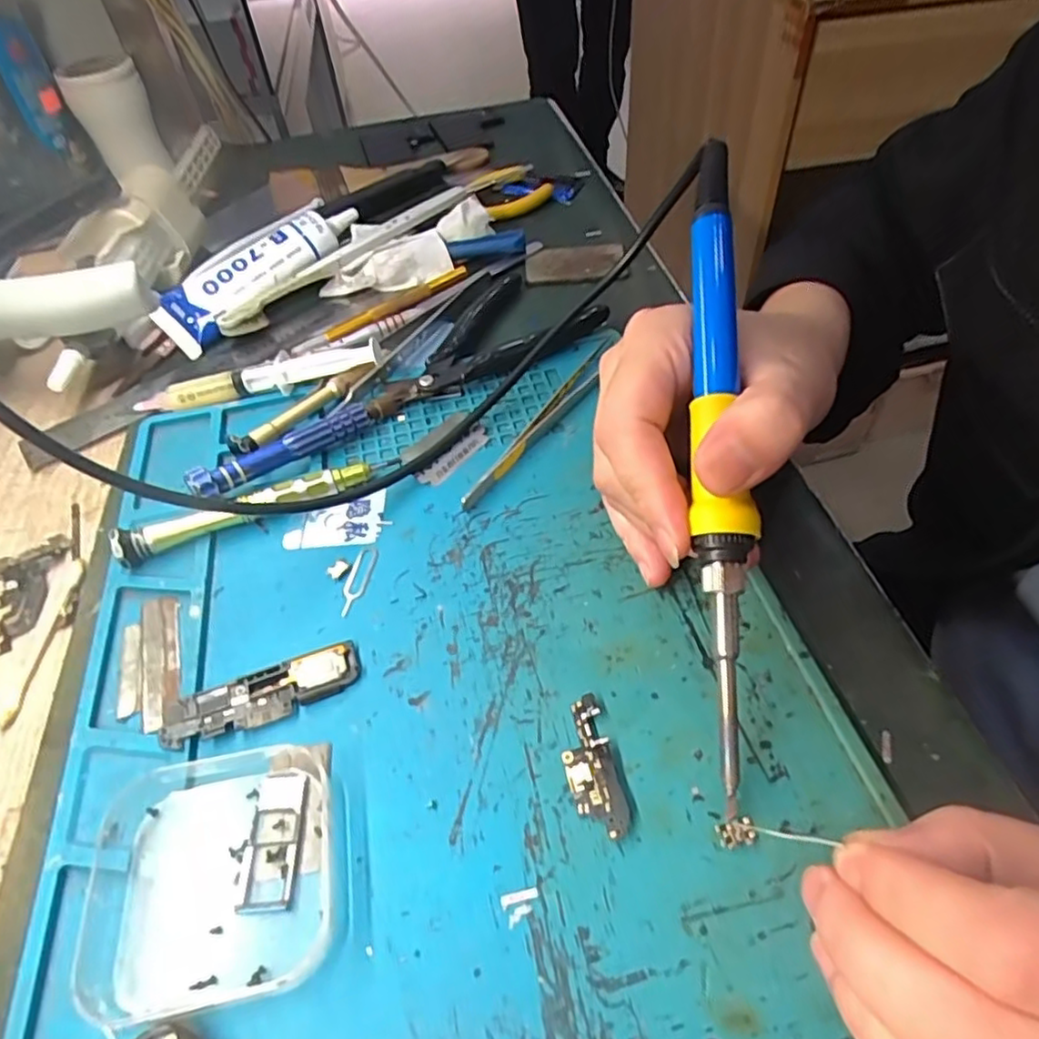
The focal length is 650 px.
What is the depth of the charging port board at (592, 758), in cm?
20.3
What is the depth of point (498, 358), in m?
0.344
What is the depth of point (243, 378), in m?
0.322
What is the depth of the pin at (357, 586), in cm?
25.8
